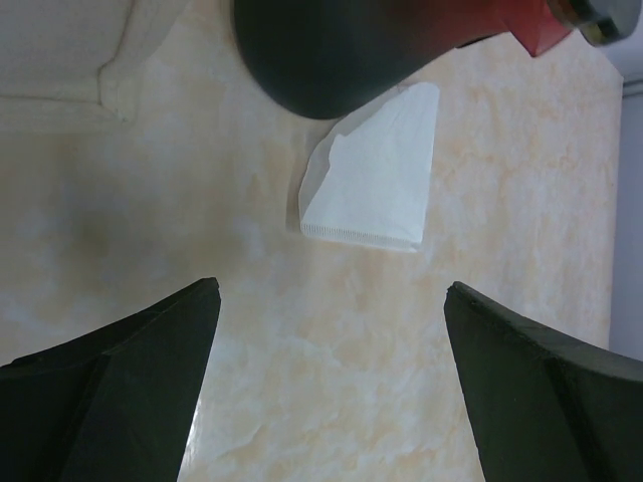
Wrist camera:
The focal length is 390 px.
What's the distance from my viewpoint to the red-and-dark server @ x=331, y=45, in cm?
16.2 cm.
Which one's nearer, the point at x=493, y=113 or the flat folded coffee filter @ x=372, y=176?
The flat folded coffee filter @ x=372, y=176.
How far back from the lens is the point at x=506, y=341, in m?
0.096 m.
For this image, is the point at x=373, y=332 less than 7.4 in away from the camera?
No.
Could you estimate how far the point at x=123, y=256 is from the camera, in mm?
158 mm.
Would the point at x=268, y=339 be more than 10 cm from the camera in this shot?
Yes.
